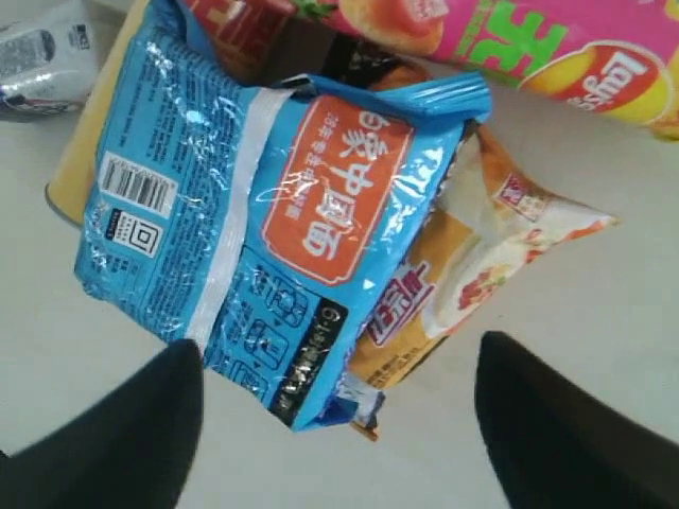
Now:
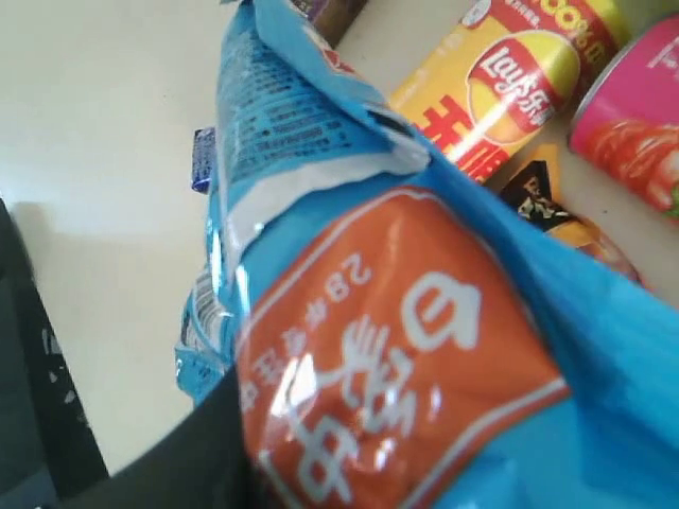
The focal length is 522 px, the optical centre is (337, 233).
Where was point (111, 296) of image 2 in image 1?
out of view
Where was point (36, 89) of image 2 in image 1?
out of view
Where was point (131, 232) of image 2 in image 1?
out of view
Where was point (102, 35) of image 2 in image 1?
out of view
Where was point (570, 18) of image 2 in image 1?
out of view
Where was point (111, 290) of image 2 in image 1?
out of view
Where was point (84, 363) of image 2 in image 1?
out of view
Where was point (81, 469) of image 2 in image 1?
out of view
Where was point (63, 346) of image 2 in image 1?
out of view
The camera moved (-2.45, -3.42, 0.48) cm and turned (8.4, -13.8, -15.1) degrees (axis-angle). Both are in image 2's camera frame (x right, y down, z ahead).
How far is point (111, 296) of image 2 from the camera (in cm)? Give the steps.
In image 1: out of view, so can't triangulate
Estimated depth ≈ 46.4 cm
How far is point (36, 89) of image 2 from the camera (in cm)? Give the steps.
In image 1: out of view, so can't triangulate
Estimated depth ≈ 59.5 cm
